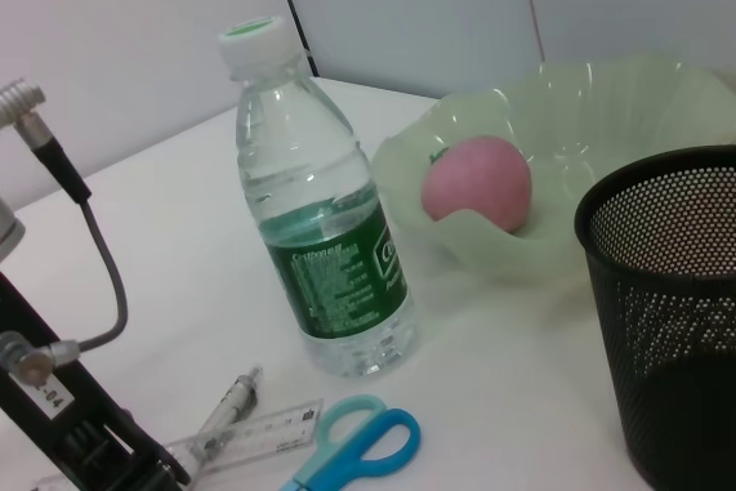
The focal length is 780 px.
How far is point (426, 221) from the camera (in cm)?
43.2
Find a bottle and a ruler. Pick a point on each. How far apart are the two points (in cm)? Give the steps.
Bottle: pixel (312, 197), depth ≈ 34.8 cm
Ruler: pixel (258, 438), depth ≈ 37.0 cm
Difference in the image plane ≈ 11.7 cm
Depth difference = 37.0 − 34.8 = 2.2 cm
Total distance = √(difference in the image plane² + depth difference²) = √(11.7² + 2.2²) = 11.9 cm
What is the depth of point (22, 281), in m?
0.60
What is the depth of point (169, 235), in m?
0.61
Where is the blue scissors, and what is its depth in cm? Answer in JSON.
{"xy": [338, 464], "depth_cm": 33.4}
